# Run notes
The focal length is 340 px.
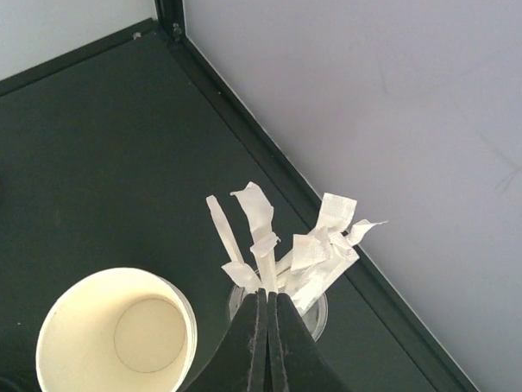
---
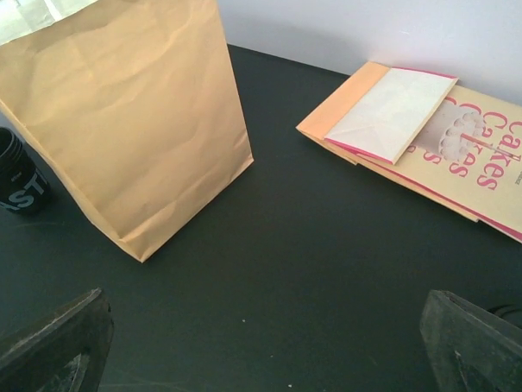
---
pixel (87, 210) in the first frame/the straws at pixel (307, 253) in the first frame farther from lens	Pixel (87, 210) in the first frame
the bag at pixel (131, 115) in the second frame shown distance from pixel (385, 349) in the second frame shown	33.0cm
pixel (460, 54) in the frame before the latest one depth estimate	19.9cm
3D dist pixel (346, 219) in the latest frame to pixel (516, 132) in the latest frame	25.8cm
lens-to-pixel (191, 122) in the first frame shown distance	41.5cm
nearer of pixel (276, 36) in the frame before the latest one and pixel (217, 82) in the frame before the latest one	Pixel (276, 36) in the frame before the latest one
